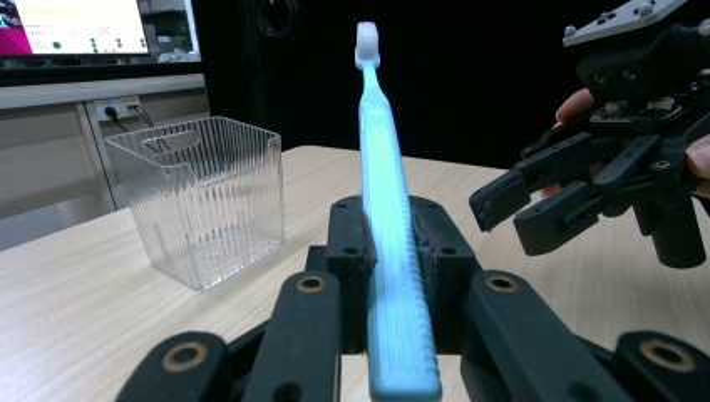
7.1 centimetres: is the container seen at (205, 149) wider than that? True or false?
true

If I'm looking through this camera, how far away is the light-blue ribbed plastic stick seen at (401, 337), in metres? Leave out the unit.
0.061

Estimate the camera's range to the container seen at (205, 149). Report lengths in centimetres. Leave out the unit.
35.1

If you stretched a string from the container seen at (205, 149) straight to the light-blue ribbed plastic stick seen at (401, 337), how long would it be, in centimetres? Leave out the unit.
33.6

